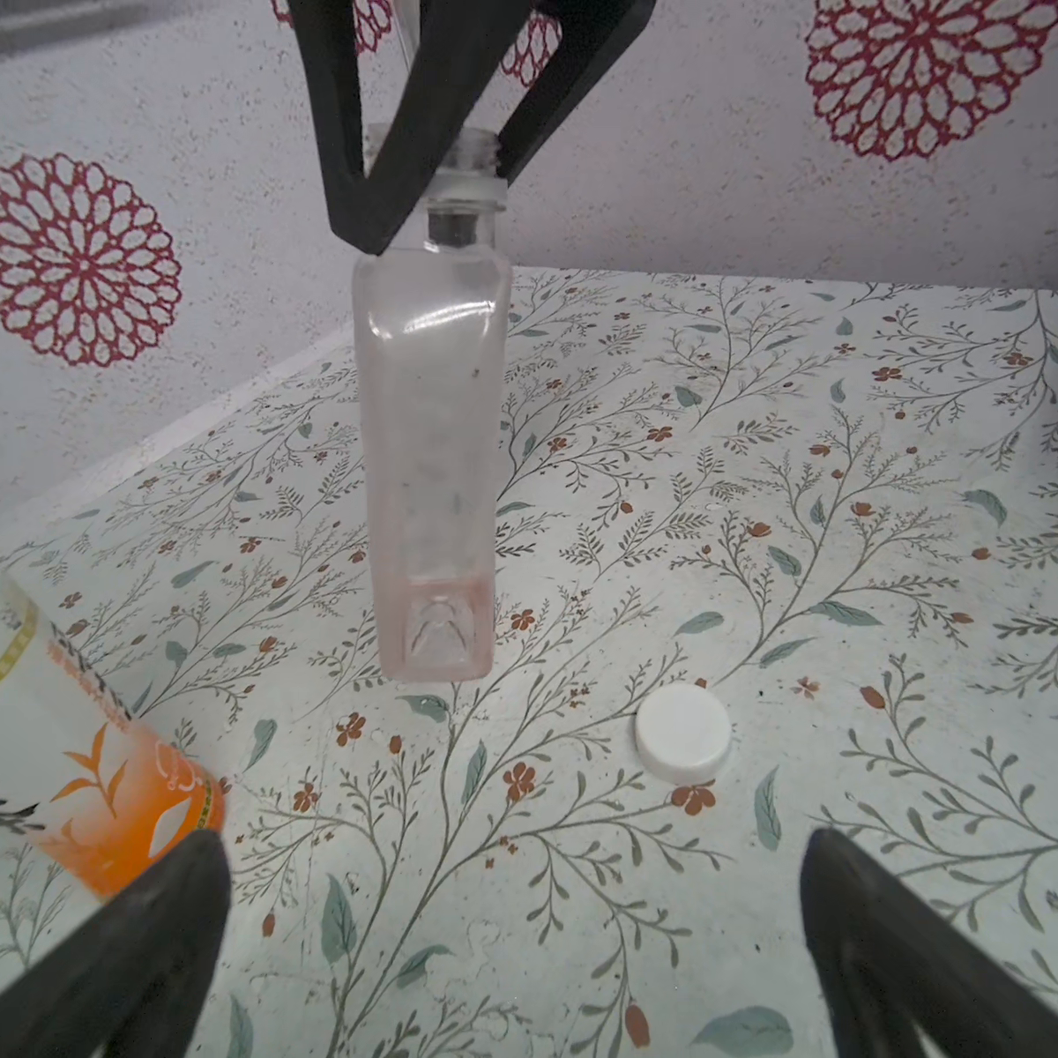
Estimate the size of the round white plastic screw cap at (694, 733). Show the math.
True span ~ 4.0 cm
Endpoints: (635, 733), (731, 733)
Span in the image = 731 - 635 = 96 px
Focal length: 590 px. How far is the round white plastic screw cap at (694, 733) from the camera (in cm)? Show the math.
Distance from the camera = focal length * true span / span in the image = 590 * 4.0 / 96 = 24.6 cm
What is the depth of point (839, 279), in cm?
58.1
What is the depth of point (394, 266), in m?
0.149
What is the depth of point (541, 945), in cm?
21.8
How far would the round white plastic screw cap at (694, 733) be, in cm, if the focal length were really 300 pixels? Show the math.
Distance from the camera = focal length * true span / span in the image = 300 * 4.0 / 96 = 12.5 cm
